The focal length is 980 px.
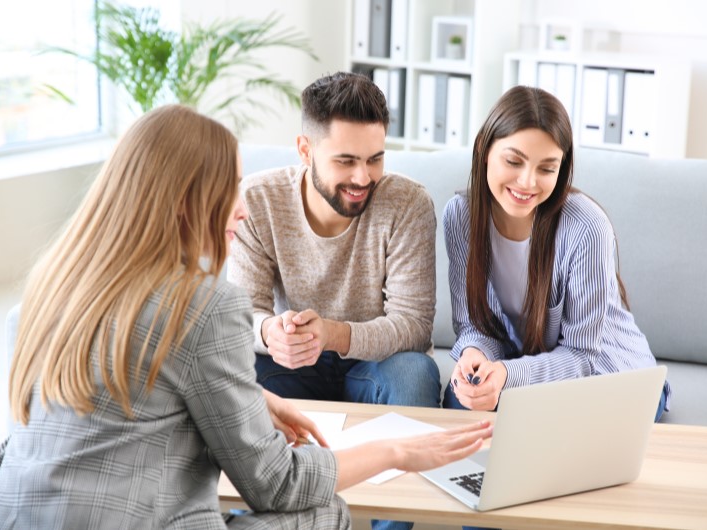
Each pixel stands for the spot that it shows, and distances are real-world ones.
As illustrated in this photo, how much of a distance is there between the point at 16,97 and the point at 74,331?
341 cm

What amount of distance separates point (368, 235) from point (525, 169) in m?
0.38

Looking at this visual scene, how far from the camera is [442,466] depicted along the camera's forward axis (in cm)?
151

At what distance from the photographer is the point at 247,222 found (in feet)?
7.23

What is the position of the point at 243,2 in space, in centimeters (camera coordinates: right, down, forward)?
(-51, -121, 455)

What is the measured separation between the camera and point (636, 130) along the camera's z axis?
4274 mm

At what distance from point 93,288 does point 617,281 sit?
1.29 meters

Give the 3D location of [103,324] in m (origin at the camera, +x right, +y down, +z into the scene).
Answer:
(-0.32, 0.08, 1.26)

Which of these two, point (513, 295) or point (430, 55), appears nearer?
point (513, 295)

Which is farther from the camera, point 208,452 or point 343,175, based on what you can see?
point 343,175

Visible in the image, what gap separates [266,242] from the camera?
2196 mm

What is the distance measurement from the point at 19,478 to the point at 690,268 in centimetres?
167

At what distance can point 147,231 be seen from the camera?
1290 mm

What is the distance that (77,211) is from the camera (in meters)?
1.38

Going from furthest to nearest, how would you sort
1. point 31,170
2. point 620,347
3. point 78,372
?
point 31,170 → point 620,347 → point 78,372

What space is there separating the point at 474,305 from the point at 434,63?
2817 mm

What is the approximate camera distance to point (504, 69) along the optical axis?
460 centimetres

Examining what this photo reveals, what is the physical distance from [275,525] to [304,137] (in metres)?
1.04

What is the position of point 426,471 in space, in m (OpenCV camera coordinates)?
(0.11, 0.32, 1.52)

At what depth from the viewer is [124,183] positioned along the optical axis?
132cm

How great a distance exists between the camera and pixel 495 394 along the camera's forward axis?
1.84m

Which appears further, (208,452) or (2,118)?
(2,118)

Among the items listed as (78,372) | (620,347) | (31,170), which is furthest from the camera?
(31,170)
